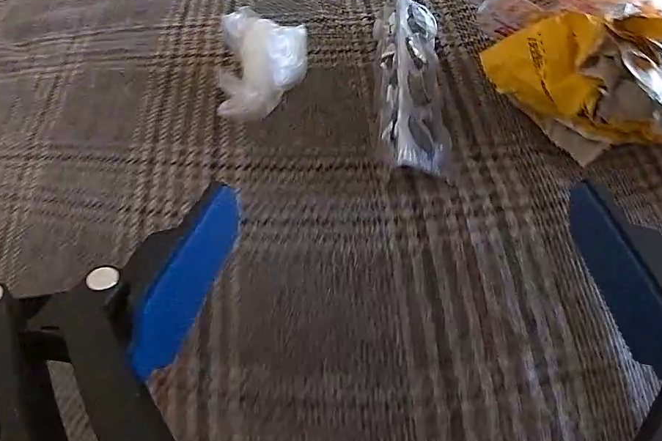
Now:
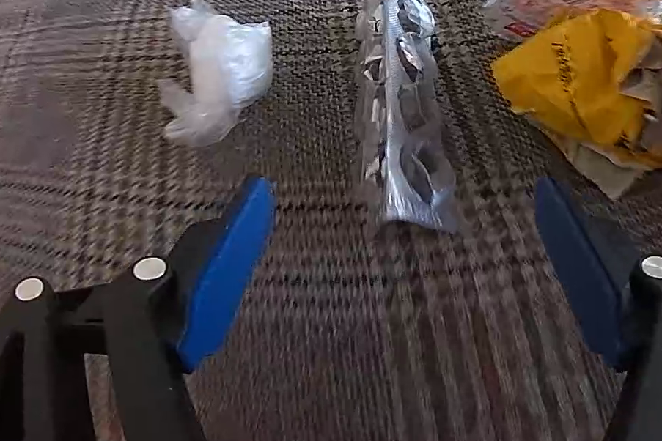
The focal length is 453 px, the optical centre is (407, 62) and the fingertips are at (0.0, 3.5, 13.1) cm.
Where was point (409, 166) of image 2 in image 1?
[416, 129]
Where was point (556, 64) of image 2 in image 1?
[530, 53]
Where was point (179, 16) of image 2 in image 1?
[230, 20]
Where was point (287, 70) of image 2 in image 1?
[317, 65]
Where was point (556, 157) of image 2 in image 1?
[535, 131]
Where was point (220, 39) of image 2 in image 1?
[266, 36]
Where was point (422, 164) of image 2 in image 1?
[426, 128]
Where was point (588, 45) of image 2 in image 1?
[557, 40]
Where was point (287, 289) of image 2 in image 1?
[317, 228]
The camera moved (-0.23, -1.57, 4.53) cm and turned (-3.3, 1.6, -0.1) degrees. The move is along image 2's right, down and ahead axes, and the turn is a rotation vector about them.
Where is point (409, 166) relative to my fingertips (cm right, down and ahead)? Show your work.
Same point in image 1: (416, 129)
Lens distortion: small
Without the rotation = (416, 129) rotated by (3.3, -1.6, 0.1) degrees = (403, 103)
Disparity in y = 103 − 166 = -63 px
Pixels from centre = 103 − 62 = 41 px
Depth = (focal length × move down − pixels from centre × move ahead) / disparity = (453 × (-1.57) − 41 × 4.53) / (-63) = (-711.21 − 185.73) / (-63) = -896.94 / (-63) = 14.2 cm
Right of the camera = (x − centre x) × depth / focal length = (409 − 407) × 14.2 / 453 = 0.1 cm
Down from the camera = (y − centre y) × depth / focal length = (166 − 62) × 14.2 / 453 = 3.3 cm
Offset = (right, down, depth) − fingertips = (0.1, 3.3, 14.2) − (0.0, 3.5, 13.1) = (0.1, -0.2, 1.1) cm
If I closed now, would that point be between the fingertips? maybe
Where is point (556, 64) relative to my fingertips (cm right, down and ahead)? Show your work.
Same point in image 1: (530, 53)
Lens distortion: small
Without the rotation = (530, 53) rotated by (3.3, -1.6, 0.1) degrees = (517, 27)
Disparity in x = 517 − 556 = -39 px
Pixels from centre = 517 − 407 = 110 px
Depth = (focal length × move right − pixels from centre × move ahead) / disparity = (453 × (-0.23) − 110 × 4.53) / (-39) = (-104.19 − 498.3) / (-39) = -602.49 / (-39) = 15.4 cm
Right of the camera ≈ 5.3 cm
Down from the camera ≈ 0.1 cm
Offset = (right, down, depth) − fingertips = (5.3, 0.1, 15.4) − (0.0, 3.5, 13.1) = (5.3, -3.4, 2.3) cm
If I closed now, would that point be between the fingertips? no
